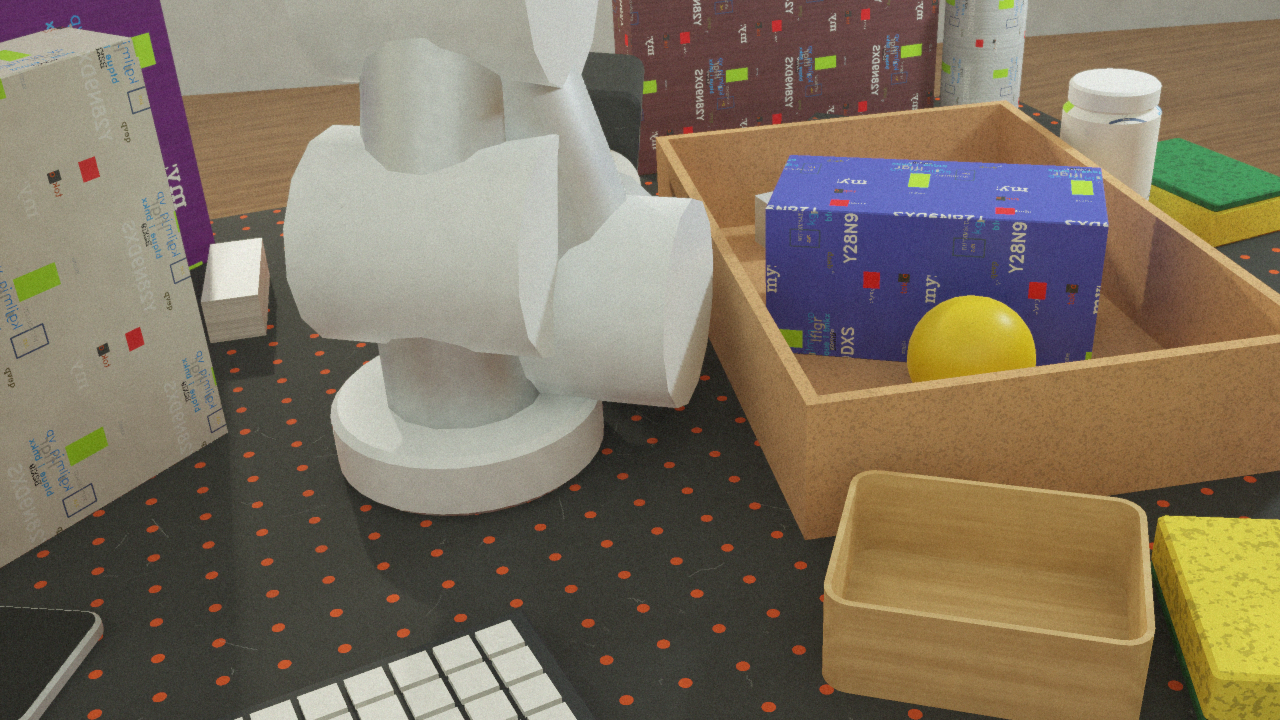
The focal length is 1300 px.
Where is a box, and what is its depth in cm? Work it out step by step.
Location: (931, 250)
Endpoints: (766, 255), (1102, 268)
Apparent size = sqrt((1102 - 766)^2 + (268 - 255)^2) = 336 px
True size ≈ 18.3 cm
Distance from the camera = focal length * true size / apparent size = 1300 * 18.3 / 336 = 70.8 cm
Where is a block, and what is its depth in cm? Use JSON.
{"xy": [236, 290], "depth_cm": 83.4}
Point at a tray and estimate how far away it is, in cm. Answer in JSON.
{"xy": [989, 578], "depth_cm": 58.5}
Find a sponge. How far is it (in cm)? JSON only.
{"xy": [1214, 193], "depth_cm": 88.2}
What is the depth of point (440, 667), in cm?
53.5
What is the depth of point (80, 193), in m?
0.62
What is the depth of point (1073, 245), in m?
0.70
